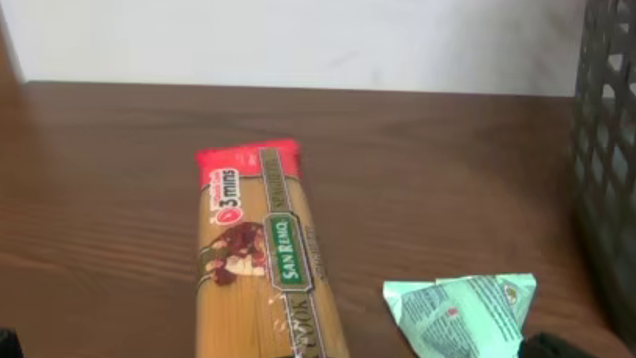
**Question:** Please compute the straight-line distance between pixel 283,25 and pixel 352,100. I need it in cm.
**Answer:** Estimated: 12.1cm.

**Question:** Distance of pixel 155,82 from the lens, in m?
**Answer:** I'd say 0.667m.

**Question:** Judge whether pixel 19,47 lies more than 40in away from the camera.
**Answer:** No

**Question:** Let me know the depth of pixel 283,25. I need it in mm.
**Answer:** It's 601mm away.

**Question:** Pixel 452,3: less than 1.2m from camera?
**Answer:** Yes

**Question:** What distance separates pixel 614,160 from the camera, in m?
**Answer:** Somewhere near 0.306m.

